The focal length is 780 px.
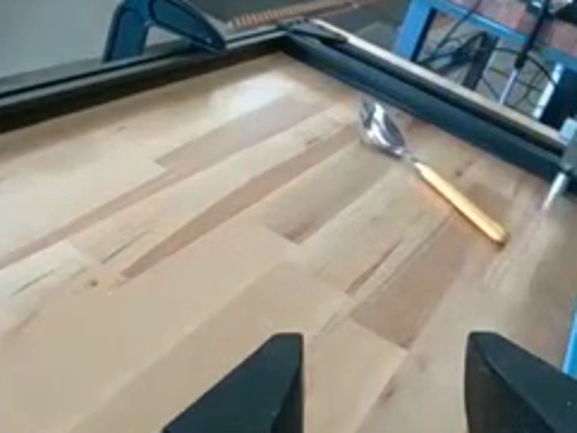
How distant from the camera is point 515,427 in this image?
84mm

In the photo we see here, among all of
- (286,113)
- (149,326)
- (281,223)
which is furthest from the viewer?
(286,113)

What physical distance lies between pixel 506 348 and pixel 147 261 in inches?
12.98

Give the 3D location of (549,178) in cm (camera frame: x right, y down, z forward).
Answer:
(24.9, -3.7, 73.0)

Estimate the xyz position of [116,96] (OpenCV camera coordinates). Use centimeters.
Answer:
(-12.6, -8.8, 58.0)

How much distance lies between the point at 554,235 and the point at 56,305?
0.41 m

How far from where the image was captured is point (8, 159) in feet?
1.51

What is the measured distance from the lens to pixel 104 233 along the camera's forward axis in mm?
425

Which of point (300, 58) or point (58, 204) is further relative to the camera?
point (300, 58)

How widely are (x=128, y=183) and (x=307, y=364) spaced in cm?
17.2

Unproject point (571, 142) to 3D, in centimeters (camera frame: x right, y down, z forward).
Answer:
(28.1, -7.4, 76.1)

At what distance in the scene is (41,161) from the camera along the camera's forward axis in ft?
1.54

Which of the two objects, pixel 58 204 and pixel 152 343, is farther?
pixel 58 204

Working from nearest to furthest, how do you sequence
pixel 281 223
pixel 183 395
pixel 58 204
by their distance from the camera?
pixel 183 395 → pixel 58 204 → pixel 281 223

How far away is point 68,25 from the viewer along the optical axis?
10.532ft

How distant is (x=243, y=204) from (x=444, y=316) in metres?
0.15

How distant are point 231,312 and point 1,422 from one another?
0.13 m

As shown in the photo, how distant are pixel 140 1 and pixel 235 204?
268 millimetres

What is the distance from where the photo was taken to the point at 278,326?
399 millimetres

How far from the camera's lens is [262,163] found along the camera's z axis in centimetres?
56.5

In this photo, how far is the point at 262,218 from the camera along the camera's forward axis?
493mm

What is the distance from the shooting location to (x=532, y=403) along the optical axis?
8.1 centimetres

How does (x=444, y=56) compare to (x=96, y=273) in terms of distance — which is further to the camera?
(x=444, y=56)
